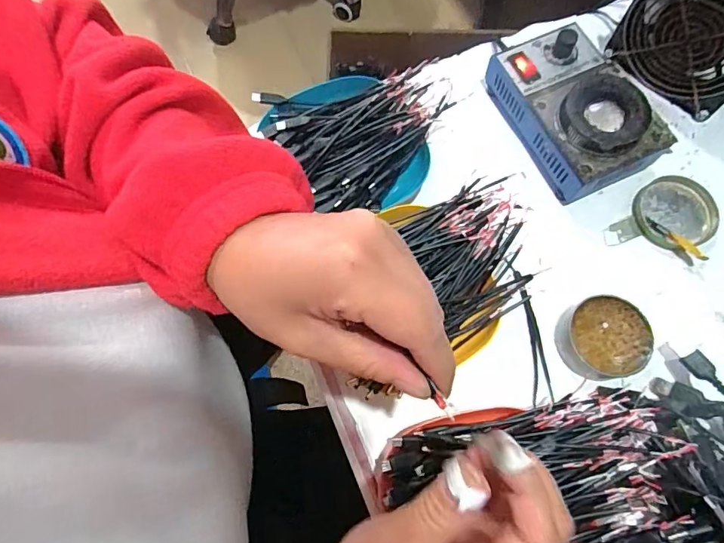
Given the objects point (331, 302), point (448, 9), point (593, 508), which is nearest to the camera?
point (331, 302)

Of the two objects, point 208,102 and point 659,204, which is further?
point 659,204

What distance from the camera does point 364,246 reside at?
187 millimetres

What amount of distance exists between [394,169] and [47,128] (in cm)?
25.3

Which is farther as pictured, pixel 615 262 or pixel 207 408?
pixel 615 262

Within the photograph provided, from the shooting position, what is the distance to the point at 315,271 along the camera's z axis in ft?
0.604

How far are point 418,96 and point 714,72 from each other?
26.1 cm

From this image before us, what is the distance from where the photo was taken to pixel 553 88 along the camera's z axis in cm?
41.7

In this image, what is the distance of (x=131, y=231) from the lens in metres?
0.214

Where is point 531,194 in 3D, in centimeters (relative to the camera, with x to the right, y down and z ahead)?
(14.0, -6.3, 39.7)

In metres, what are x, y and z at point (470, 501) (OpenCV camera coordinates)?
(0.044, 0.092, 0.190)

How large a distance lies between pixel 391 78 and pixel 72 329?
1.073 ft

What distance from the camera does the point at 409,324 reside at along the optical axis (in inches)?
7.34

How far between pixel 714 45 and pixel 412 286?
39.3 centimetres

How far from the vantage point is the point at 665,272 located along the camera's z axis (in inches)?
15.94

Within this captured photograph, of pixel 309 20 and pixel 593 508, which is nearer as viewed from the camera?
pixel 593 508

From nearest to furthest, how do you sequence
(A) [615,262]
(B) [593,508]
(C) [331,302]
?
(C) [331,302], (B) [593,508], (A) [615,262]

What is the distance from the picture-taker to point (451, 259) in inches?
14.48

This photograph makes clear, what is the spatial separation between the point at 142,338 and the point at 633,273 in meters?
0.378

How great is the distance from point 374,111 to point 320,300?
277mm

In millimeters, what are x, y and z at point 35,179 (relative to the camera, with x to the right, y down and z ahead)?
(-151, -42, 224)

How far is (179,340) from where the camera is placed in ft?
0.904

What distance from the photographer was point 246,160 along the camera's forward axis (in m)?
0.226
